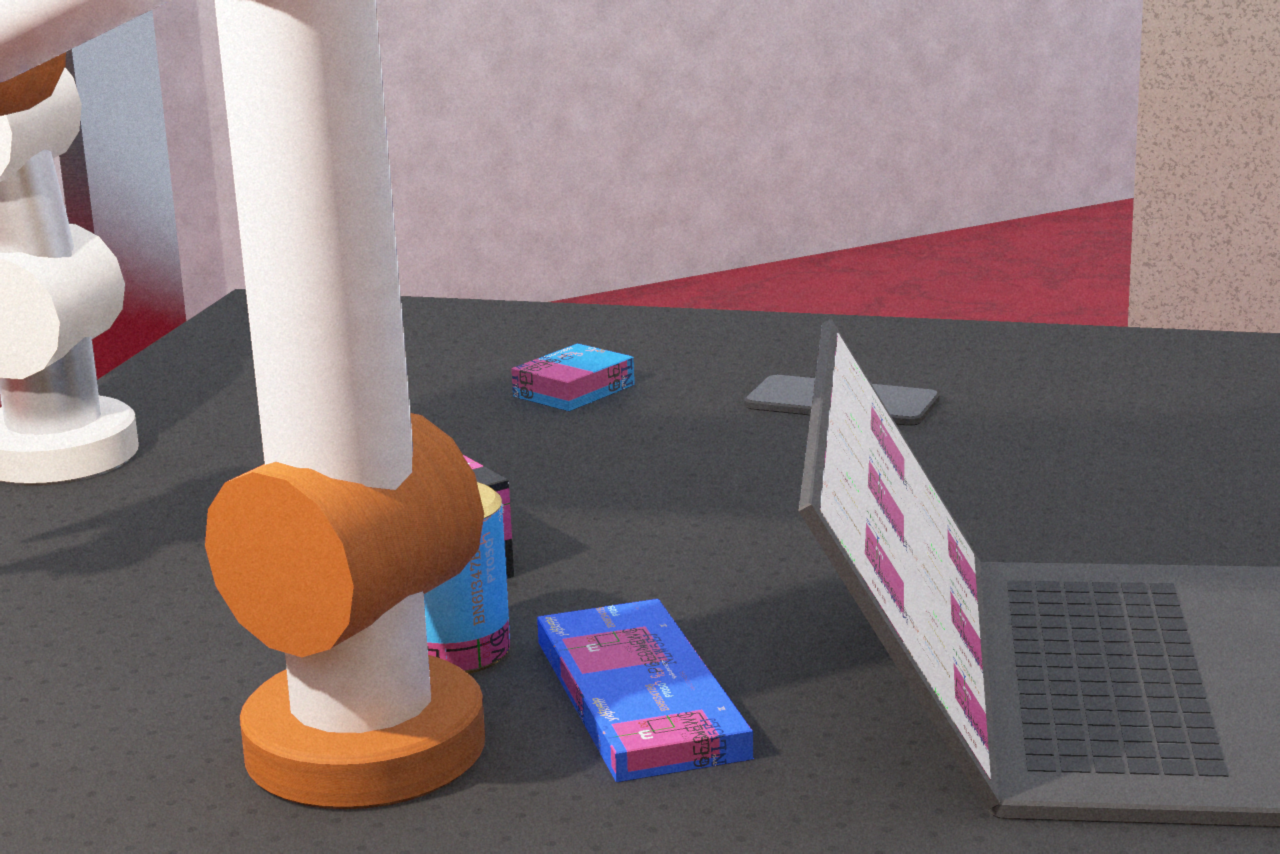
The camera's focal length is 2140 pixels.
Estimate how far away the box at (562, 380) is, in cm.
192.2
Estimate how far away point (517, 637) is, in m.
1.428
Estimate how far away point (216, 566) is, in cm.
121.8
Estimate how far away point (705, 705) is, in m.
1.284
